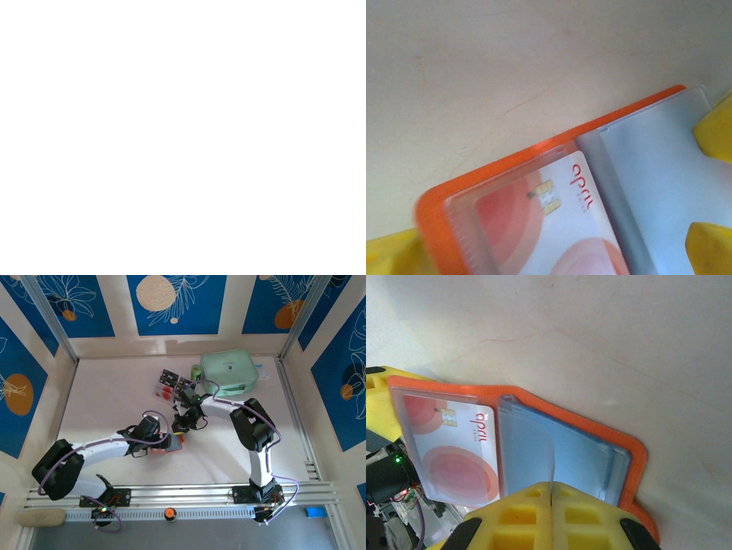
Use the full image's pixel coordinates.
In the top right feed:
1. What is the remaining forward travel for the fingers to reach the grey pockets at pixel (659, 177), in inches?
I'd say 1.2 inches.
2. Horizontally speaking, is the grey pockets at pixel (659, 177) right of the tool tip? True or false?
True.
